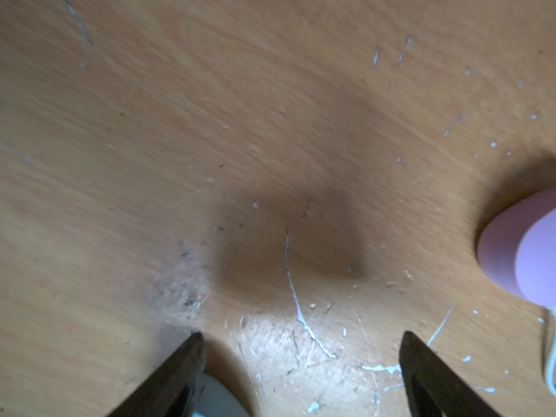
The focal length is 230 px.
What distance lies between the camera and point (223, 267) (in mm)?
112

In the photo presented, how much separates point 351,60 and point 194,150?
0.081m

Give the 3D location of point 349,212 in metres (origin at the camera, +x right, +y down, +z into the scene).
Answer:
(0.035, 0.002, 0.111)

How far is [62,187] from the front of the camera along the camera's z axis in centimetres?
10.8

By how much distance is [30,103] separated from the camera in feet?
0.343

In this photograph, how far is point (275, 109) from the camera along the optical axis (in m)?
0.107

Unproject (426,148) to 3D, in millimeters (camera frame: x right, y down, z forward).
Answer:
(74, -28, 109)

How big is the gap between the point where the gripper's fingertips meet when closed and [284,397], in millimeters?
46

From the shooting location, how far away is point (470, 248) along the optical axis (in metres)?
0.114

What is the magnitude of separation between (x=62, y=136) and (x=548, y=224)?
8.22 inches

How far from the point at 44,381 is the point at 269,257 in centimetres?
11.4

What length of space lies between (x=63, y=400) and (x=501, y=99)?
0.250m

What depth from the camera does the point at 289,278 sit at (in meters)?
0.113

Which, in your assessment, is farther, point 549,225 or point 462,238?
point 462,238

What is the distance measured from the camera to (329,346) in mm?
117

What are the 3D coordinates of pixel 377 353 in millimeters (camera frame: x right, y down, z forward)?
(53, 72, 118)

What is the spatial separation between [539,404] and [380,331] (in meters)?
0.113

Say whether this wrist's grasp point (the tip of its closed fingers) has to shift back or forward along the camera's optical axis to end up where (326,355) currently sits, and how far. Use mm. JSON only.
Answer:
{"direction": "forward", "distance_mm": 23}

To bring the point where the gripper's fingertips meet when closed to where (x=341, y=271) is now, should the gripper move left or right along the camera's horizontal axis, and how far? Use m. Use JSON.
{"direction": "right", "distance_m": 0.024}

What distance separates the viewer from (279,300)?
114 millimetres

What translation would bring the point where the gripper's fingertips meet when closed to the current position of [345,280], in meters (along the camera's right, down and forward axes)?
(0.026, -0.018, 0.020)

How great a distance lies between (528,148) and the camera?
0.362 ft

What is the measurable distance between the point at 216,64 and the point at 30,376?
15.5 centimetres
